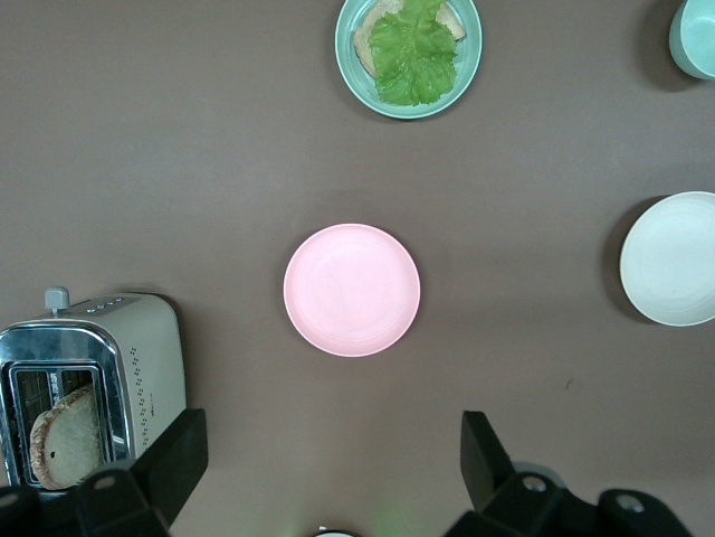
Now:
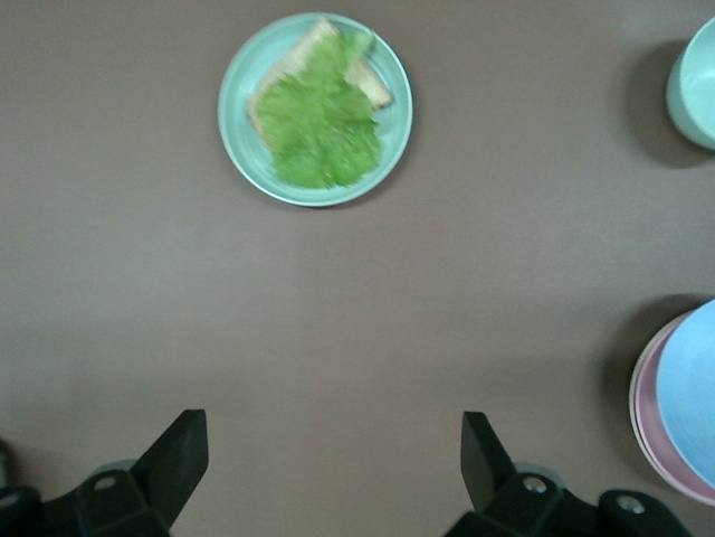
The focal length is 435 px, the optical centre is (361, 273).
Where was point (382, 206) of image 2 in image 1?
[453, 119]
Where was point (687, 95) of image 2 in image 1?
[684, 34]
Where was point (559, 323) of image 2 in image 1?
[576, 207]
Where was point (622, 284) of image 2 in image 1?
[622, 179]
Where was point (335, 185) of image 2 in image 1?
[420, 102]
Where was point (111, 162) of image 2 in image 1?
[241, 82]
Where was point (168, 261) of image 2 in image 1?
[289, 161]
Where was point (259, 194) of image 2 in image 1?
[360, 109]
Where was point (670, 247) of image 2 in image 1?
[659, 152]
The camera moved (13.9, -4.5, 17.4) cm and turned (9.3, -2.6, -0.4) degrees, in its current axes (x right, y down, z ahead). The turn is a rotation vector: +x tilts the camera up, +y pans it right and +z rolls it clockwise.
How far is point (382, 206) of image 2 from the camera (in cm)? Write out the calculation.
Match in image 1: (453, 119)
Lens distortion: small
With the camera's turn undone = (453, 119) rotated by (-9.3, 2.6, 0.4) degrees = (470, 194)
Disparity in x = 470 - 382 = 88 px
Pixels from centre = 470 - 361 = 109 px
Depth = (focal length × move right - pixels from centre × move ahead) / disparity = (435 × 13.9 - 109 × 17.4) / 88 = (6046.5 - 1896.6) / 88 = 4149.9 / 88 = 47.2 cm
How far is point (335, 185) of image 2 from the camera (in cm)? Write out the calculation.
Match in image 1: (420, 102)
Lens distortion: small
With the camera's turn undone = (420, 102) rotated by (-9.3, 2.6, 0.4) degrees = (438, 179)
Disparity in x = 438 - 335 = 103 px
Pixels from centre = 438 - 361 = 77 px
Depth = (focal length × move right - pixels from centre × move ahead) / disparity = (435 × 13.9 - 77 × 17.4) / 103 = (6046.5 - 1339.8) / 103 = 4706.7 / 103 = 45.7 cm
